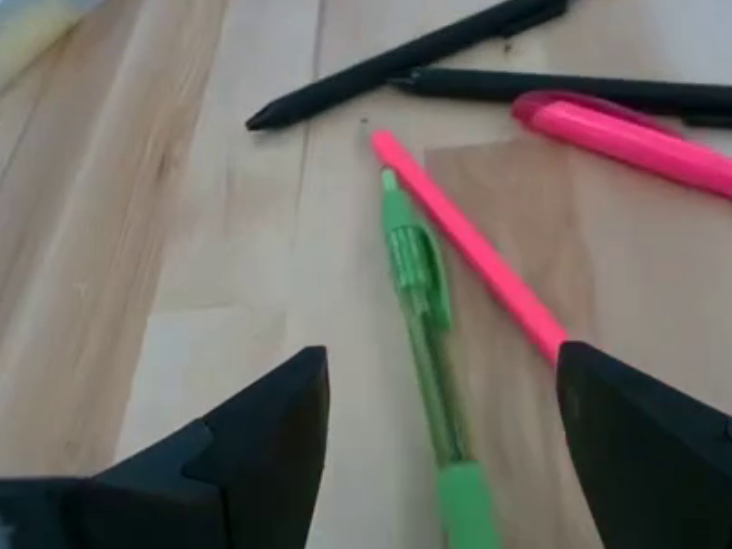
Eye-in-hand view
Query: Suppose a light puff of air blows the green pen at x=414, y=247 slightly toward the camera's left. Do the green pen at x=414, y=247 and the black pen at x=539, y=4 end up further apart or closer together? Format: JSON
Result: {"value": "further apart"}
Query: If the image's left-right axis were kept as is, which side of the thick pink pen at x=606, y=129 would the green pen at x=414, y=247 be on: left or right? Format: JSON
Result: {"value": "left"}
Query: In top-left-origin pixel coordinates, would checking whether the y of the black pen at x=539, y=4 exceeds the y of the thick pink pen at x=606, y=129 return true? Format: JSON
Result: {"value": "no"}
